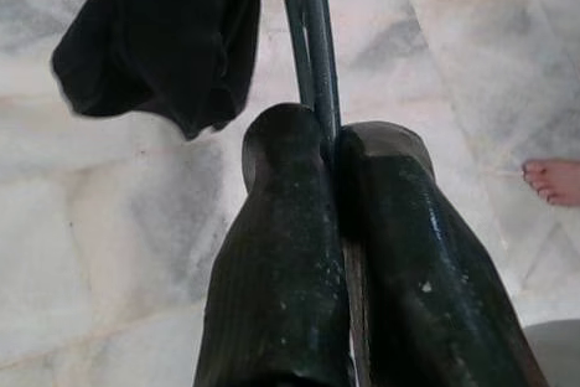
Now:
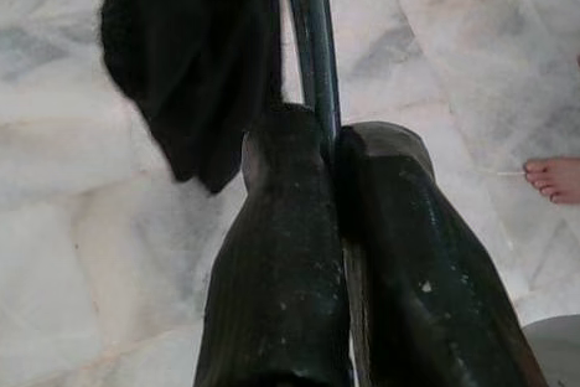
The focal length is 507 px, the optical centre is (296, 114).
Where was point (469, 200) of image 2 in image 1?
[466, 197]
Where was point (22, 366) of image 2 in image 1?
[12, 341]
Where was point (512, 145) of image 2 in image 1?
[512, 145]
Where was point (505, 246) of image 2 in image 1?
[499, 245]
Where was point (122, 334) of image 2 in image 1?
[113, 314]
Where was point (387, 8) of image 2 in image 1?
[394, 0]
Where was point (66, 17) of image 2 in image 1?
out of view
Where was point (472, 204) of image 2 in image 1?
[470, 201]
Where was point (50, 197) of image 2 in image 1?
[46, 173]
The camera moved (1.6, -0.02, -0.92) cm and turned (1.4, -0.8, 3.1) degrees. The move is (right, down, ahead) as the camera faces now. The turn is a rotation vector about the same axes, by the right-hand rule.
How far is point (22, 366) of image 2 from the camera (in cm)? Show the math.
Same point in image 1: (12, 341)
Lens distortion: small
With the camera's turn undone = (12, 341) rotated by (-1.4, 0.8, -3.1) degrees = (31, 369)
Disparity in x = 31 - 22 = 9 px, too small to triangulate
Estimated depth ≈ 68.8 cm
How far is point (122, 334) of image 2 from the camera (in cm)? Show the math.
Same point in image 1: (113, 314)
Lens distortion: small
With the camera's turn undone = (113, 314) rotated by (-1.4, 0.8, -3.1) degrees = (131, 337)
Disparity in x = 131 - 122 = 9 px, too small to triangulate
Estimated depth ≈ 72.1 cm
